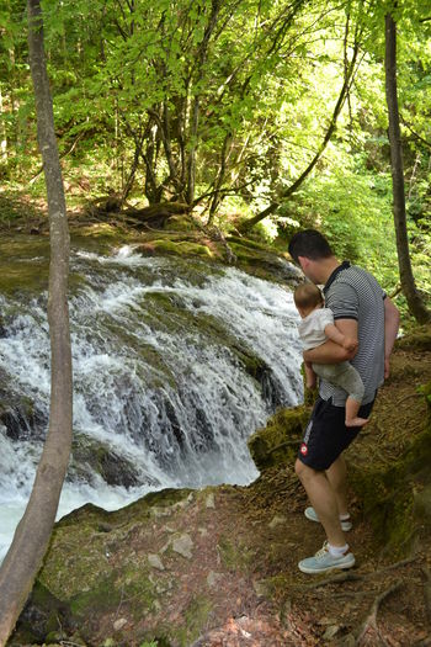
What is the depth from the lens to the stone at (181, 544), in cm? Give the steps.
Edges: (186, 533), (186, 558)
Real size across the view ≈ 16.7 cm
Apparent size = 558 - 533 = 25 px
Focal length ≈ 530 px
Distance from the camera = focal length · real size / apparent size = 530 · 16.7 / 25 = 354.0 cm
